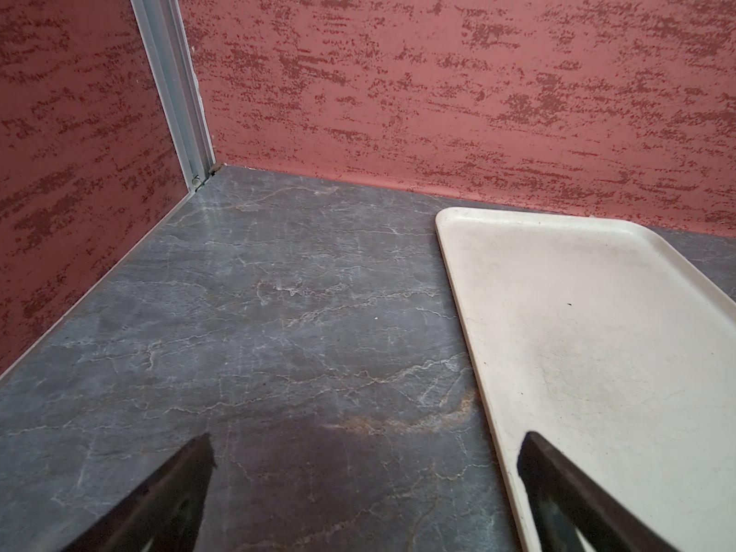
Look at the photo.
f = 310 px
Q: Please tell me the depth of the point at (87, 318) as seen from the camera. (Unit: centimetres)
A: 23.8
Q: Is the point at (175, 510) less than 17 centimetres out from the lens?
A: Yes
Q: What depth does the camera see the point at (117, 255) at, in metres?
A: 0.350
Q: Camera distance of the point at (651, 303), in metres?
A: 0.301
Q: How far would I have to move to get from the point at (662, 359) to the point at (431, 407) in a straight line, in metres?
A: 0.202
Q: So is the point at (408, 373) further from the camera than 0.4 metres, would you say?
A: No
